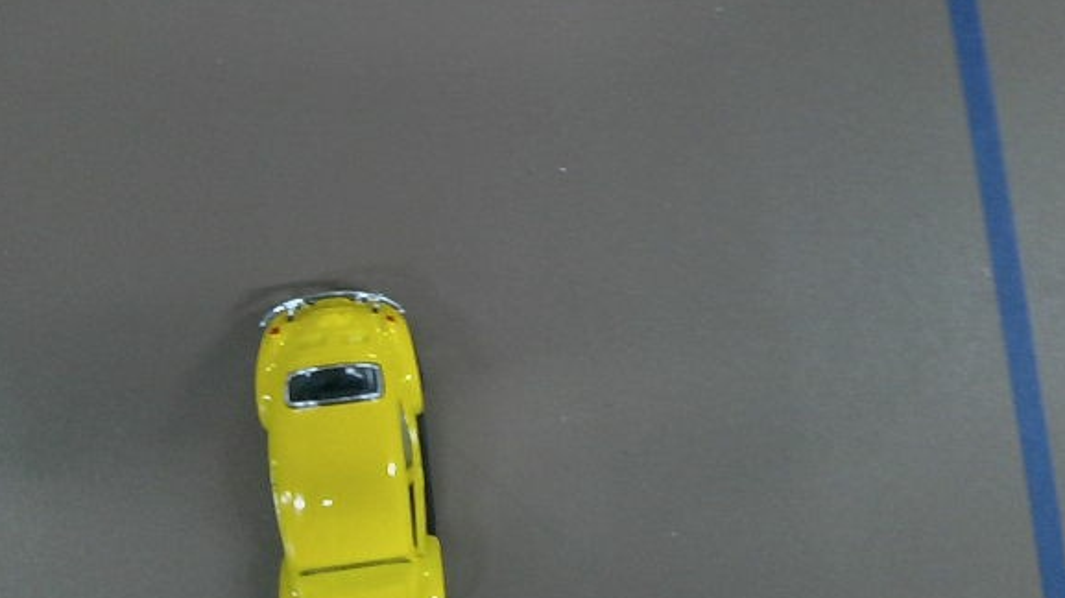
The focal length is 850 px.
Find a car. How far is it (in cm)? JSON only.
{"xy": [340, 401], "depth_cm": 22.8}
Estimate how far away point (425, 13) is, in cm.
25.8
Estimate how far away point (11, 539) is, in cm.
25.8
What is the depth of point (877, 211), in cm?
27.3
